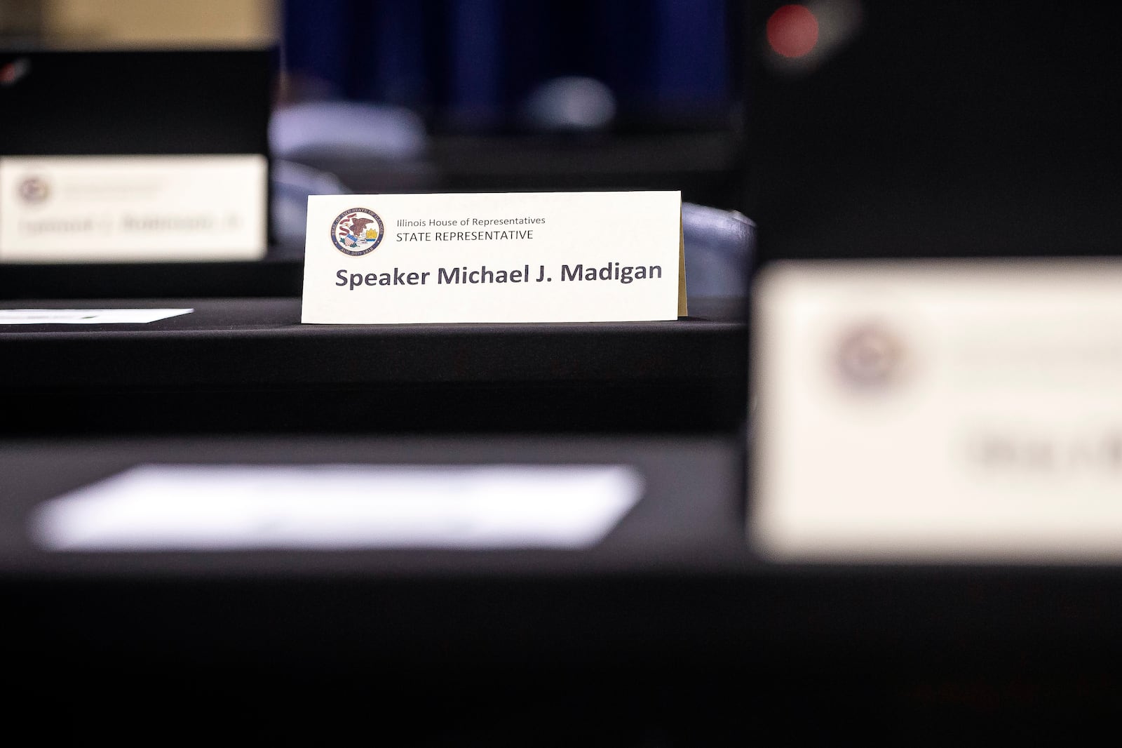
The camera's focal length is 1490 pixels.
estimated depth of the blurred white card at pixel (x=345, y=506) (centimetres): 56.9
